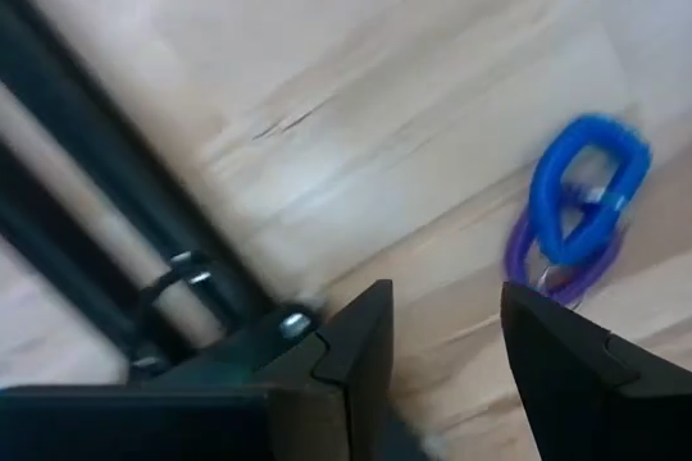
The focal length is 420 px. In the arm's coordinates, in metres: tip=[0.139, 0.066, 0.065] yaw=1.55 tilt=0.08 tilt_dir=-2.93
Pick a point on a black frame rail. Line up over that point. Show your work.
Black frame rail: pixel (91, 266)
Spot straight below the gripper: (436, 234)
Gap right in the image ≈ -0.152 m
Gap up in the image ≈ -0.014 m
Image right, in the arm's axes = (cos(yaw), sin(yaw)) = (cos(1.55), sin(1.55)) = (0.021, 1.000)
Image up, in the arm's axes = (-sin(yaw), cos(yaw)) = (-1.000, 0.021)
Move = gap right × image right + gap up × image up = -0.152 × (0.021, 1.000) + (-0.014) × (-1.000, 0.021) = (0.011, -0.152) m
Goal = tip + move = (0.139, 0.066) + (0.011, -0.152) = (0.150, -0.086) m
Length of the move = √(0.011² + (-0.152)²) = 0.152 m
Lined up already (within 0.02 m)? 0.152 ≥ 0.02, so no
